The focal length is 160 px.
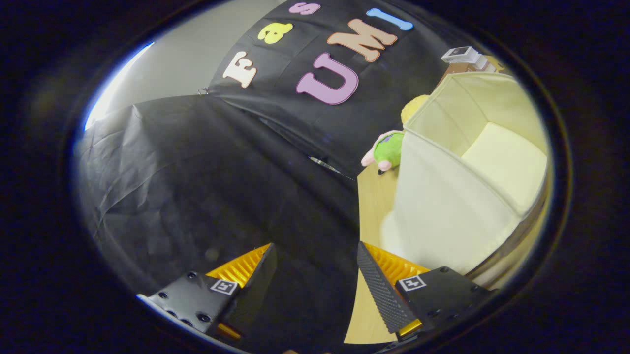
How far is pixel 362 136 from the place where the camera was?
86.5 centimetres

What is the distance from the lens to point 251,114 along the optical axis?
0.84 metres

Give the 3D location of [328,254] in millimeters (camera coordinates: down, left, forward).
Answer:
(315, -36, 562)

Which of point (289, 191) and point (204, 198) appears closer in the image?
point (204, 198)

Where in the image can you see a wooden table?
[371, 206]

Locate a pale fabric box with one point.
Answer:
(443, 216)

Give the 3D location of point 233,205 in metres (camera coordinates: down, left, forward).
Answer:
(0.082, 0.279, 0.469)

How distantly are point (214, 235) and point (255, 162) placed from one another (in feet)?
1.29

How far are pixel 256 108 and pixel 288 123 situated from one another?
236 mm

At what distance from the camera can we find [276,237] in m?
0.50

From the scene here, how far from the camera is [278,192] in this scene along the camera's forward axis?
629 mm

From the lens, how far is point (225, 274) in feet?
0.26

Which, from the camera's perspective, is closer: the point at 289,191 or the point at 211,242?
the point at 211,242

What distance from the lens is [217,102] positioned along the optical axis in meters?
0.73

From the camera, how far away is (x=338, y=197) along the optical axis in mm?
841

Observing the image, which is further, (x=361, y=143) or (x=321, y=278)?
(x=361, y=143)

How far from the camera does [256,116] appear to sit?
2.781 feet

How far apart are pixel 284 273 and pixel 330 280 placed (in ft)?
0.60

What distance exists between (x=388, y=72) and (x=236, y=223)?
3.413 feet
